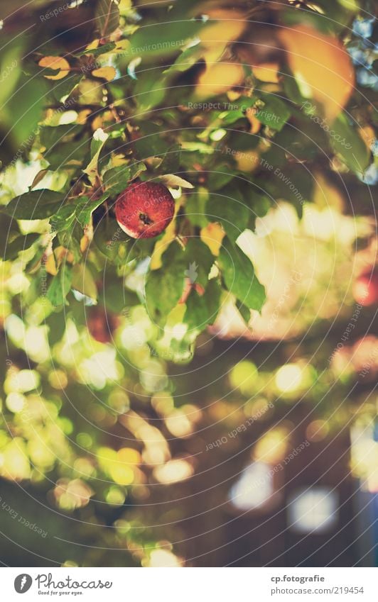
required jaw opening for the red apple located at (144, 209): 7 cm
length estimate for the green leaf located at (176, 276): 10 cm
camera depth of the red apple located at (144, 209): 90 cm
